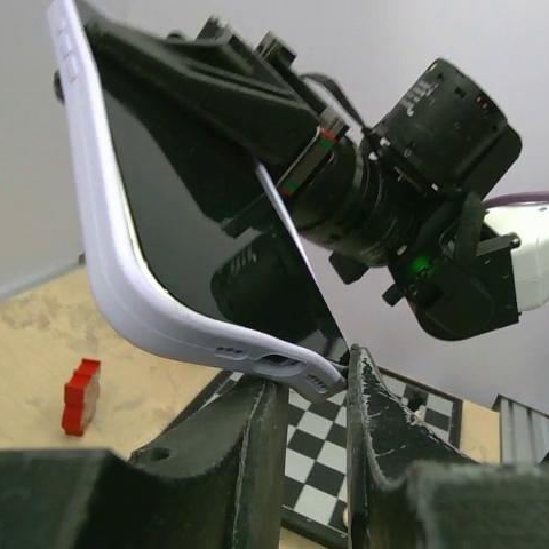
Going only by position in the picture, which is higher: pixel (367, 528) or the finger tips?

the finger tips

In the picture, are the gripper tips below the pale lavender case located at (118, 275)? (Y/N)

Y

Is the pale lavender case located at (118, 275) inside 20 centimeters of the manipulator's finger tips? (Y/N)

Y

